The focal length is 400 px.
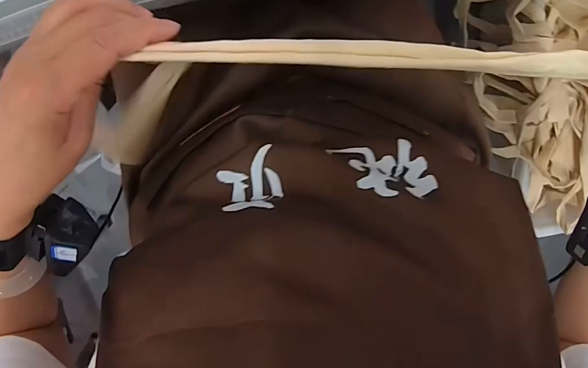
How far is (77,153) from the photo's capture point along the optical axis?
0.18 m

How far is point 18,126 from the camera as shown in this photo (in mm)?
145

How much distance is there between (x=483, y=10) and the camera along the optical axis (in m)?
0.86

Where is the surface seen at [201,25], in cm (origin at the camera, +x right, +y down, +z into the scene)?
(-9.0, -15.4, 35.9)

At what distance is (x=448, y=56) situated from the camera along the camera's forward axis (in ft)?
0.65

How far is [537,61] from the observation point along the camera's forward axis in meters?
0.20

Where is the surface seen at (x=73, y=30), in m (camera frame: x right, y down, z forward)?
(-0.100, -0.067, 0.151)

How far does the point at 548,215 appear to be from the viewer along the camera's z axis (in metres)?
0.72

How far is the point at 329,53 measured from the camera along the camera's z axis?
0.19 metres

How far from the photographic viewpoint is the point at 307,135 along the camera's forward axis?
29.5cm

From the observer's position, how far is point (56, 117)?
15.3 centimetres
